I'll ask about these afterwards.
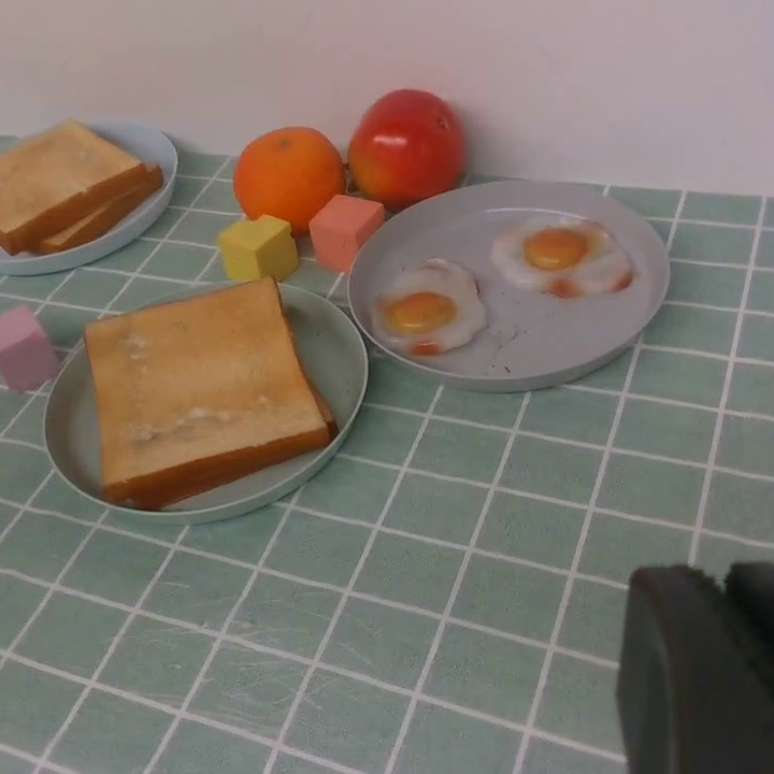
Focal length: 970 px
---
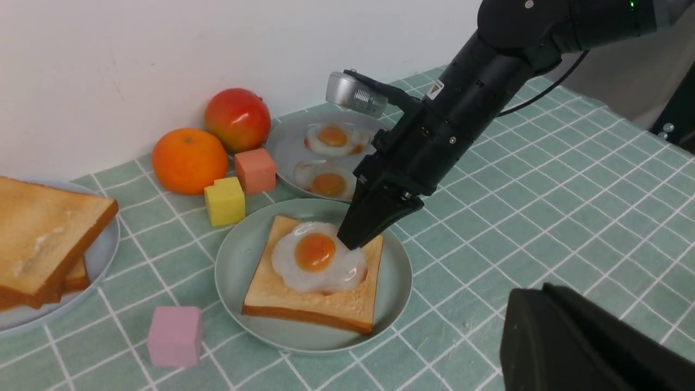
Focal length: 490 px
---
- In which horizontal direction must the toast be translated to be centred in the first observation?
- right
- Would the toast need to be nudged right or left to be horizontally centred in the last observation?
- right
